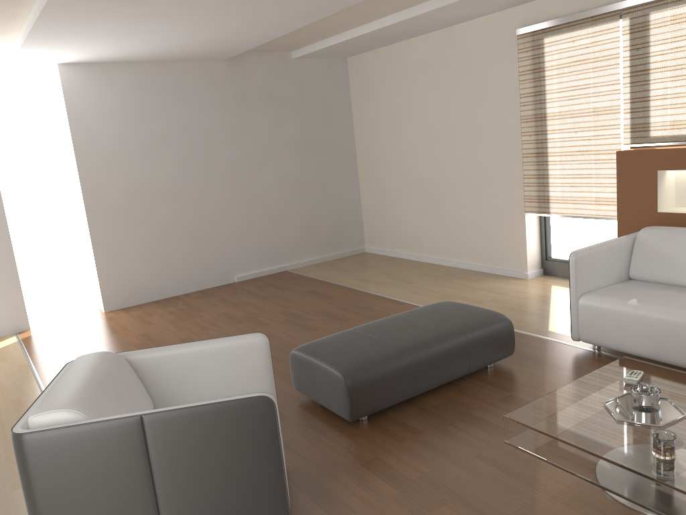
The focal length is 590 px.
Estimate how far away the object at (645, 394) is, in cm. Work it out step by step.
Opposite edges: (630, 392), (661, 392)
Real span: about 12.8 cm
Apparent span = 661 - 630 = 31 px
Depth = focal length * real span / apparent span = 590 * 12.8 / 31 = 243.6 cm
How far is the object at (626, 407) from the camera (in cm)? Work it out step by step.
Opposite edges: (625, 397), (625, 419)
Real span: about 8.8 cm
Apparent span = 419 - 397 = 22 px
Depth = focal length * real span / apparent span = 590 * 8.8 / 22 = 236.0 cm
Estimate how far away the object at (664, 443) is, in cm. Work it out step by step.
Opposite edges: (664, 429), (664, 459)
Real span: about 10.7 cm
Apparent span = 459 - 429 = 30 px
Depth = focal length * real span / apparent span = 590 * 10.7 / 30 = 210.4 cm
